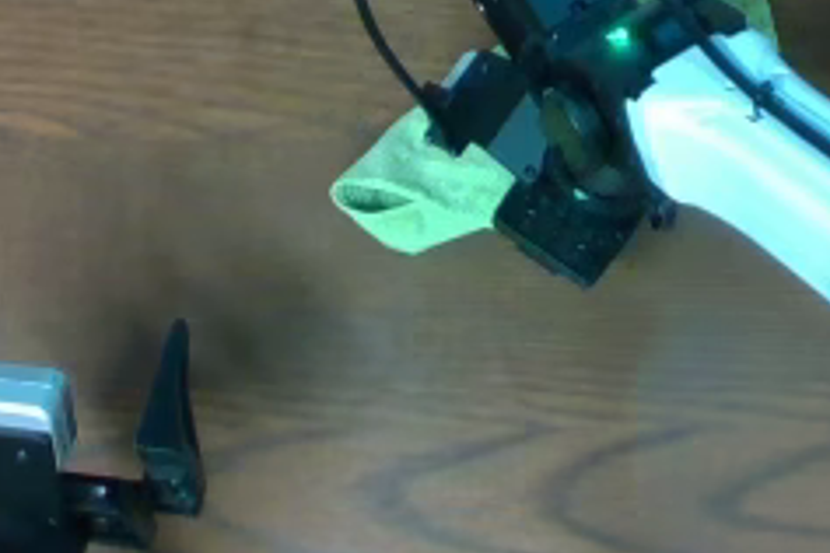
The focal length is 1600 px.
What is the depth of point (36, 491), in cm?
67.8
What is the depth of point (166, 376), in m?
0.717
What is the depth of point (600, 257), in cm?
82.5
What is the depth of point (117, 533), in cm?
71.1
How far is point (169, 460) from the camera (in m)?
0.691
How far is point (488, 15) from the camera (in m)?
0.761
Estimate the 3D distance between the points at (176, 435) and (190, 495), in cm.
3.6
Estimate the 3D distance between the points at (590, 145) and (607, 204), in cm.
12.1
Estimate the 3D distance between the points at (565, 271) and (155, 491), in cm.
23.4
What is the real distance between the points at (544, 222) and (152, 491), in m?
0.241
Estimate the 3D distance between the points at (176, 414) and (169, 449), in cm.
1.9
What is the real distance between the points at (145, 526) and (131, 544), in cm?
2.0
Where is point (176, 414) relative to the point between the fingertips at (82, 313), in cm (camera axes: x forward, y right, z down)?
-4.6, 5.4, 4.2
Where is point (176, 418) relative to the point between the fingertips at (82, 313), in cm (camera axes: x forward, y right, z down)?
-4.7, 5.5, 4.4
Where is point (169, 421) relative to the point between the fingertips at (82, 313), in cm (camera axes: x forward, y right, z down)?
-4.9, 5.2, 4.5
